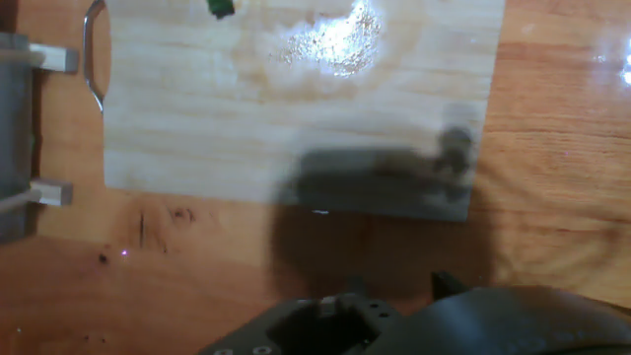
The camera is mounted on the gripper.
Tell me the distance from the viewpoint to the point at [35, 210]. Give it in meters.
The depth is 0.431 m.
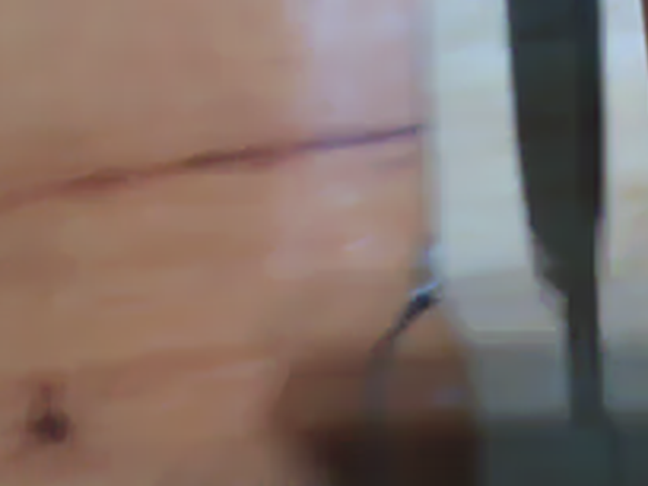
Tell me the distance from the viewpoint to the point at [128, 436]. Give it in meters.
The depth is 0.382 m.
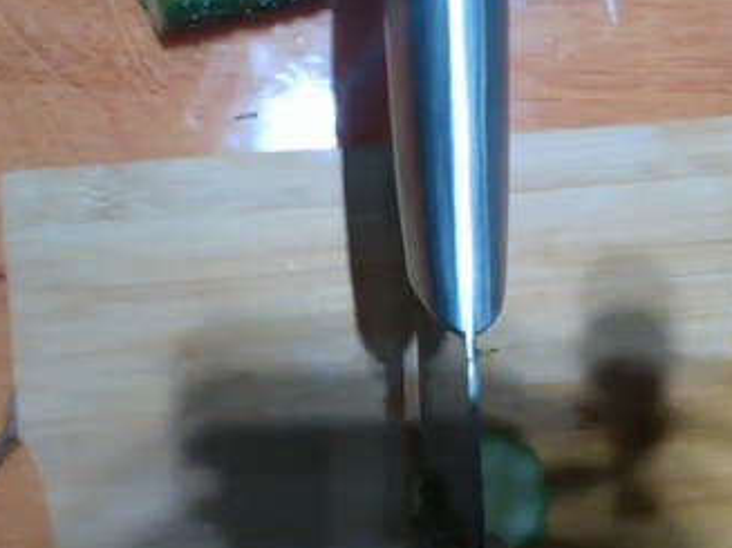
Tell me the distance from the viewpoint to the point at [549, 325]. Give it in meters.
The depth is 0.267 m.
